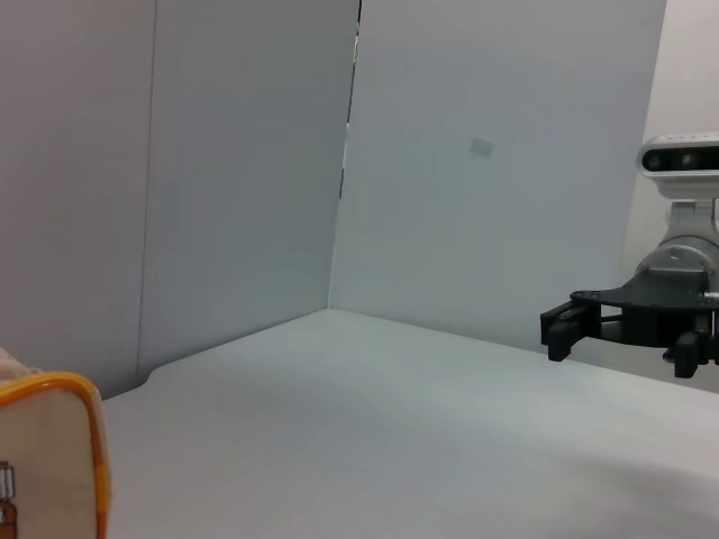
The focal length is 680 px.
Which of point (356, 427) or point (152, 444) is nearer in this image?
point (152, 444)

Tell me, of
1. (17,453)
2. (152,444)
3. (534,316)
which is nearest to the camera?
(17,453)

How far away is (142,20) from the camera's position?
0.626 meters

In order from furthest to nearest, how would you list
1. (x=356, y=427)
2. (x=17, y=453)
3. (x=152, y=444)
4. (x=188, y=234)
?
1. (x=188, y=234)
2. (x=356, y=427)
3. (x=152, y=444)
4. (x=17, y=453)

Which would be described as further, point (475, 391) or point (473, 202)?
point (473, 202)

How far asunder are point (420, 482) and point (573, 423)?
0.229 metres

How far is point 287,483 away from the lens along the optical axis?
19.67 inches

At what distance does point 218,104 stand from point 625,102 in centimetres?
51.5

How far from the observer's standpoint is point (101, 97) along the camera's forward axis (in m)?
0.599

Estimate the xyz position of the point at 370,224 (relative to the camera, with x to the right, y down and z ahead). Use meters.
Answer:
(0.027, -0.074, 1.026)

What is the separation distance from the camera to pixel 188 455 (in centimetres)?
52.7

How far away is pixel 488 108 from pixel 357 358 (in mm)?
399

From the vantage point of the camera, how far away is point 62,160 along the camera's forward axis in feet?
1.883

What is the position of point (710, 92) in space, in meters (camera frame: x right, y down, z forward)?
(0.838, -0.422, 1.616)

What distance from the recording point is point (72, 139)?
1.902 ft

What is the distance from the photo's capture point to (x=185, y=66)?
68.7cm

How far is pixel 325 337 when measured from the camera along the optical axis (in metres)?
0.888

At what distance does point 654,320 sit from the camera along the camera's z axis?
46.9cm

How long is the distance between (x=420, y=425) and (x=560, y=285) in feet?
1.296

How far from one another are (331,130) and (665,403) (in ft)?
1.829

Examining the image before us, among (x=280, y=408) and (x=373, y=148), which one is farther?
(x=373, y=148)

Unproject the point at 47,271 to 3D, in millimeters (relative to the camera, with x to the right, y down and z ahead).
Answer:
(-256, -1, 582)

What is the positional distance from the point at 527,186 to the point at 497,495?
1.724ft
